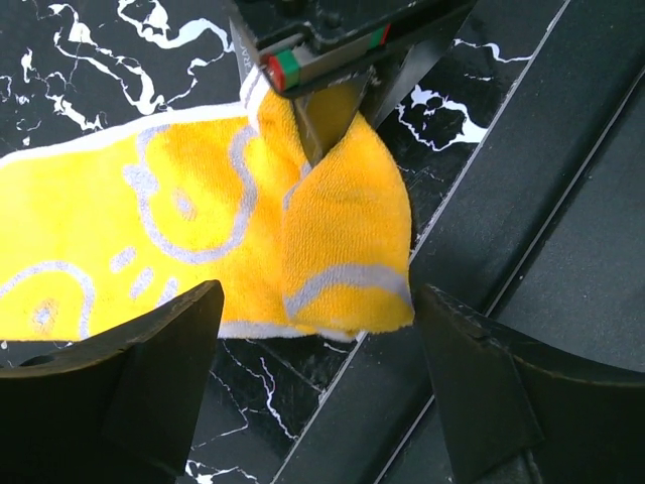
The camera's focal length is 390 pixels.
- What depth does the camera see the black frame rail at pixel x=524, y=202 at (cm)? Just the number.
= 17.2
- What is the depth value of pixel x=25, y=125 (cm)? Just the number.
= 26.3
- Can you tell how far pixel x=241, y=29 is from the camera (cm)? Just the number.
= 8.4
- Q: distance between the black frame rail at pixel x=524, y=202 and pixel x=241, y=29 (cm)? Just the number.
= 14.1
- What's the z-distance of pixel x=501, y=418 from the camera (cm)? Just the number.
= 7.8
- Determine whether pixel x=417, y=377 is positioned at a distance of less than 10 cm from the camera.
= No
